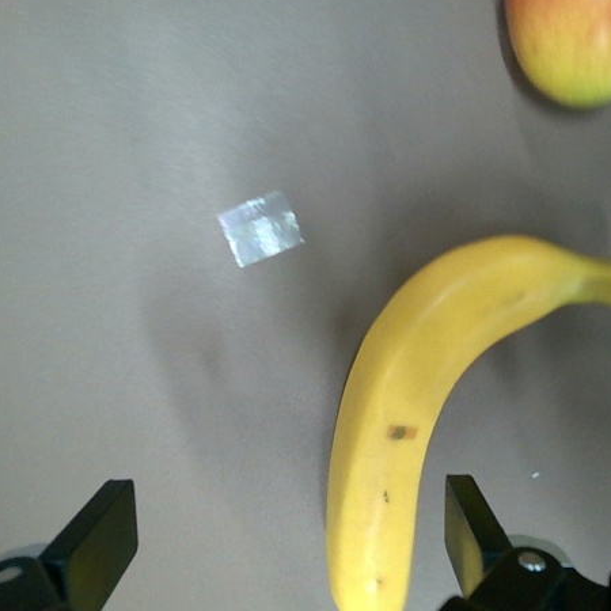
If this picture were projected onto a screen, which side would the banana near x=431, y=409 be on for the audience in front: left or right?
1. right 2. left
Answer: 1
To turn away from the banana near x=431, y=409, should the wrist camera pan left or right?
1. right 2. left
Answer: 2
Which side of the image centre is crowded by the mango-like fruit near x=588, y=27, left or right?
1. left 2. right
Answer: 2
